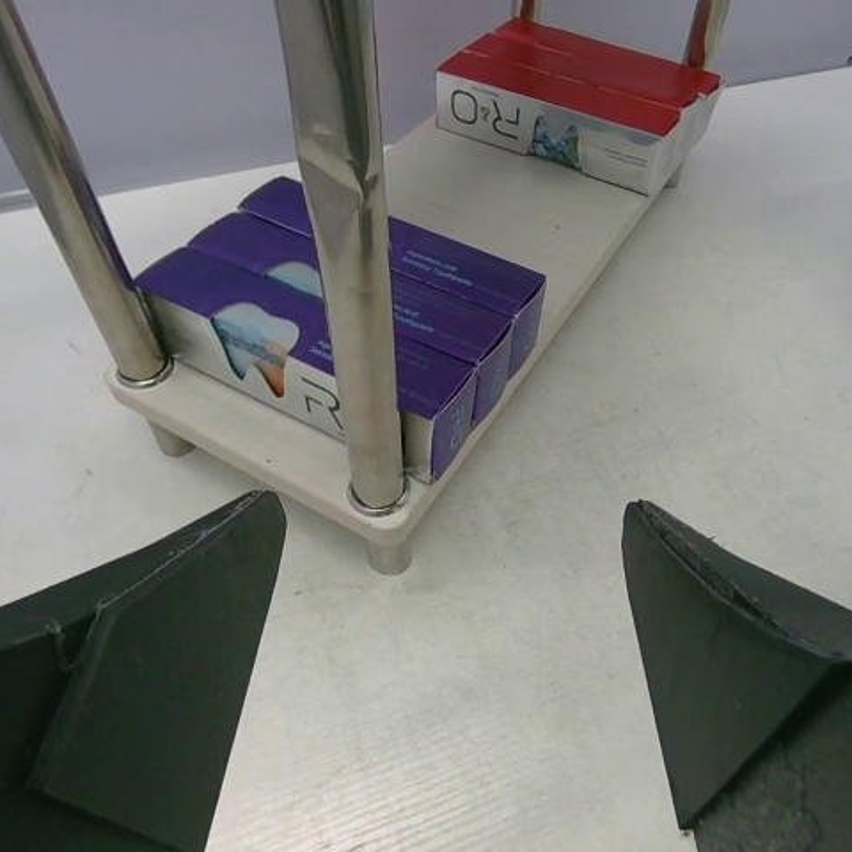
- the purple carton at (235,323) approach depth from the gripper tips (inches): 6.9
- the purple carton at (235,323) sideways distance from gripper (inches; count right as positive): -4.5
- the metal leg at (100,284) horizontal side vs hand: left
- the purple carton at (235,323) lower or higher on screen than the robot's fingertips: higher
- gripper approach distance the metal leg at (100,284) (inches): 7.1
